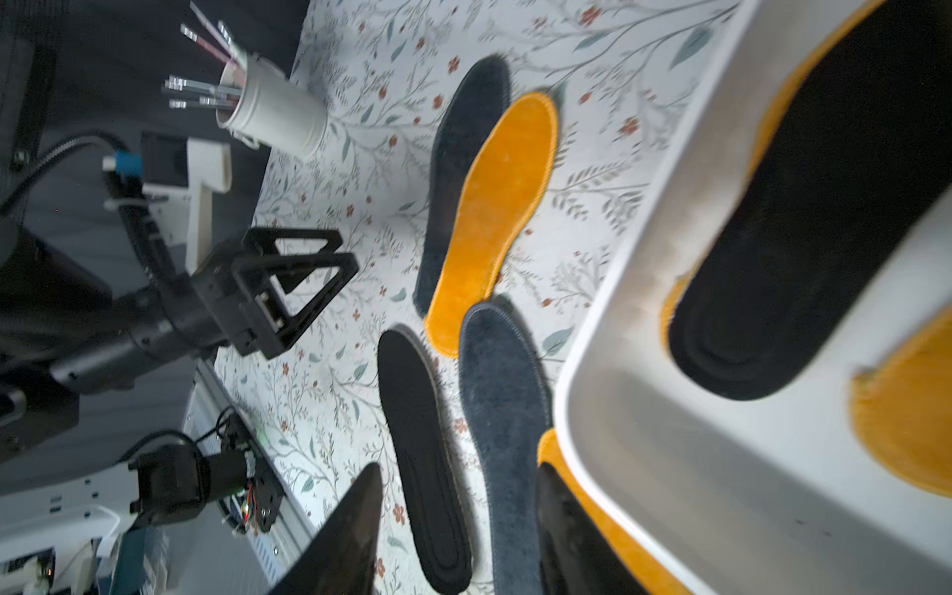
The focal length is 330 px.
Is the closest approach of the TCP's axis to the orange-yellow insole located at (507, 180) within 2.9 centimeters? no
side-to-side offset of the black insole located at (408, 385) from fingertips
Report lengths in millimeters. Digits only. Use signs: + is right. -58
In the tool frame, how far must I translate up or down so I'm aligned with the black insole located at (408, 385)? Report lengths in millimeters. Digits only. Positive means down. 153
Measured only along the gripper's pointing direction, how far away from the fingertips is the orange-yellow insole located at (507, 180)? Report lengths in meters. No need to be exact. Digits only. 0.25
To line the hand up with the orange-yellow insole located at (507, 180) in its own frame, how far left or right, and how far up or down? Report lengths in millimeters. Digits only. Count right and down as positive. [39, -37]
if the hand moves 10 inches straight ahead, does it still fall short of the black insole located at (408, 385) no
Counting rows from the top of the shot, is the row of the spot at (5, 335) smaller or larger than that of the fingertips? smaller
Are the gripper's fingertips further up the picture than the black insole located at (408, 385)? no
